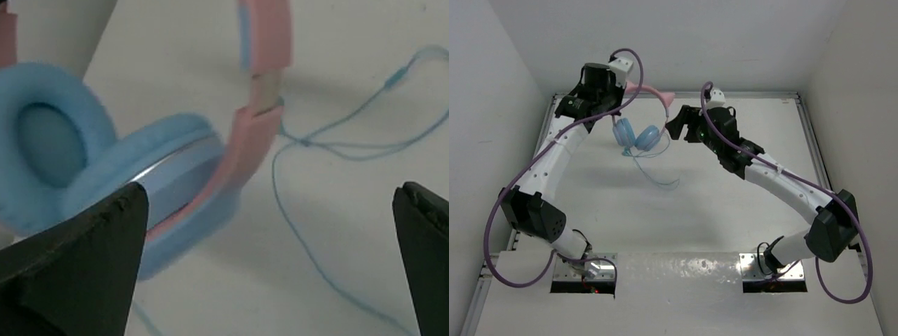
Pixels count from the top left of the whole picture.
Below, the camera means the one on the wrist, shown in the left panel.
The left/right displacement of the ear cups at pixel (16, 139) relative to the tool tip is 12.1 cm left.
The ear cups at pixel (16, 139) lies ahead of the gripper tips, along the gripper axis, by 6.1 cm.
